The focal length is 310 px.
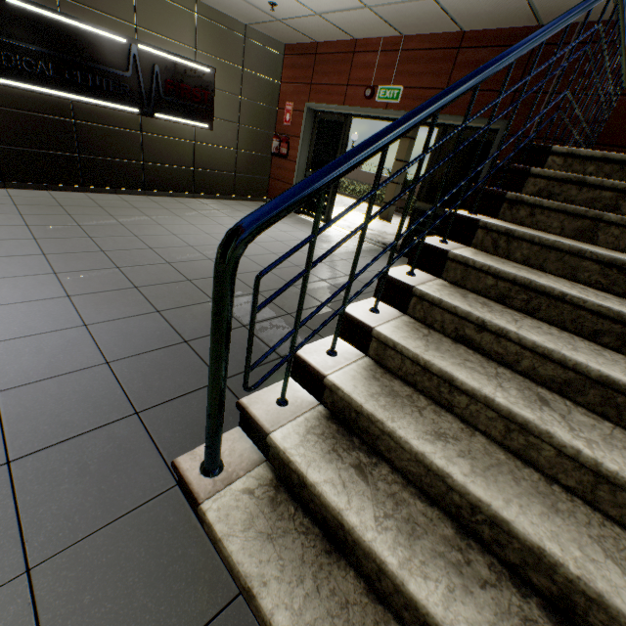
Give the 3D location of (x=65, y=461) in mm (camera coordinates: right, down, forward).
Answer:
(-1088, 651, 1374)

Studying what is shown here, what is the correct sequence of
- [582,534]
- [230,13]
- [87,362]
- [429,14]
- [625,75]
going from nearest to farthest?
[582,534] < [87,362] < [625,75] < [429,14] < [230,13]

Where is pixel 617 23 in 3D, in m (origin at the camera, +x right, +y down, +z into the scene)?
(2.27, -2.16, 2.34)

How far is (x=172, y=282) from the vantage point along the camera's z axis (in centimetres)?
310

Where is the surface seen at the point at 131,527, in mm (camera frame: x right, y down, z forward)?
(-696, 824, 1201)

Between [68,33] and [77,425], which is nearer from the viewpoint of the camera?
[77,425]

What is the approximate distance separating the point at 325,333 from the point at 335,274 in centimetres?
161

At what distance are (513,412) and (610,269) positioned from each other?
101 cm

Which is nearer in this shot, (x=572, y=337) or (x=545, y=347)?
(x=545, y=347)

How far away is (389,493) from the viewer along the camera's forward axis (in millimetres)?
1146

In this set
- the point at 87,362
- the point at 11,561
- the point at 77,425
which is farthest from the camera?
the point at 87,362

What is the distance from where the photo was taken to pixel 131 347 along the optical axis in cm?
212

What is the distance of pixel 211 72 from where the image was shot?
5.98m

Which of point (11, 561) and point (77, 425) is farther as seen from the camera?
point (77, 425)

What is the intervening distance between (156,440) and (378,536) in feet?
3.68

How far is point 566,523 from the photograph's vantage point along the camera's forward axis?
98cm

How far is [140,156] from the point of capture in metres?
5.84

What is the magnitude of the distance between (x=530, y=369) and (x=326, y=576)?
1.14m

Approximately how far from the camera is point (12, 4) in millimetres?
4074

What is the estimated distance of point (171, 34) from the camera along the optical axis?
17.6 feet

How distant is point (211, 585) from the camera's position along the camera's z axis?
1.09 meters

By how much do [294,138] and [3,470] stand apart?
7482mm

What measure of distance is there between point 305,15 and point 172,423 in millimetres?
6400
